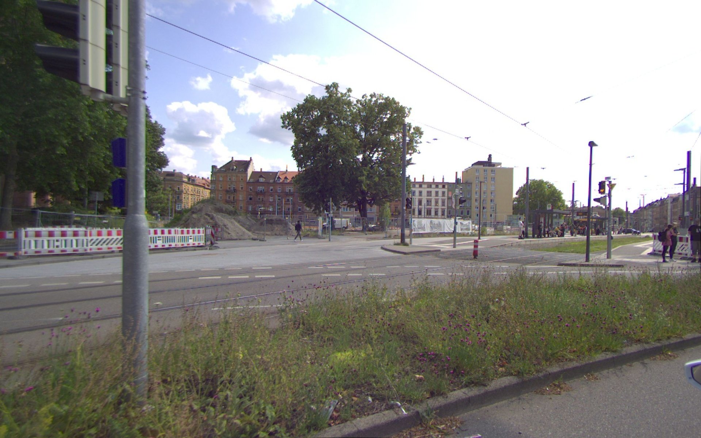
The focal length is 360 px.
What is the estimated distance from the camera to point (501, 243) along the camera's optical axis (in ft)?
81.7

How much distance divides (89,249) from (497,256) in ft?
60.9

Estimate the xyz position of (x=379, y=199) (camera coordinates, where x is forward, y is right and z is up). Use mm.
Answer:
(59845, 4472, 3531)

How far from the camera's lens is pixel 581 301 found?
4.76 m

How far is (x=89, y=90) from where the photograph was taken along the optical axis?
2.33 m

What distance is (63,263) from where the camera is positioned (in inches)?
450

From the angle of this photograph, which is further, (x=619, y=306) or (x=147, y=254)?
(x=147, y=254)

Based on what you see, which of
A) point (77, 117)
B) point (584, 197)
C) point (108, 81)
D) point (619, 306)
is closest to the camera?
point (108, 81)

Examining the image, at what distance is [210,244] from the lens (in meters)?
21.0

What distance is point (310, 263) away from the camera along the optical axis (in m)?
11.9

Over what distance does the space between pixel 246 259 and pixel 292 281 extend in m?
4.88

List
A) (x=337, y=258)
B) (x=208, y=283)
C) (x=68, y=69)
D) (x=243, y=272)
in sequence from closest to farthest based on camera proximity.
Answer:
1. (x=68, y=69)
2. (x=208, y=283)
3. (x=243, y=272)
4. (x=337, y=258)

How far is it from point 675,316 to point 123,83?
671 centimetres

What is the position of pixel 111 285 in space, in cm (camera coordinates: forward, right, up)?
(741, -499, -126)

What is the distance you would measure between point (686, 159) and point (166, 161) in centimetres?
5019

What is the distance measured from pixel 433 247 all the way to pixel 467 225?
30.6 m

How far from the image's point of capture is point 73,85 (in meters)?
2.39

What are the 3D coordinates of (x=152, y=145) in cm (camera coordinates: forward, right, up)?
(4136, -2310, 841)

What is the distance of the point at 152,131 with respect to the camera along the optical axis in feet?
123

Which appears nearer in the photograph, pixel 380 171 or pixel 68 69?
pixel 68 69

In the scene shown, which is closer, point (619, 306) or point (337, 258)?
point (619, 306)

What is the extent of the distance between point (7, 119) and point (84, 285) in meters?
23.0

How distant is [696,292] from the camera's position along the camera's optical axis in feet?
19.2
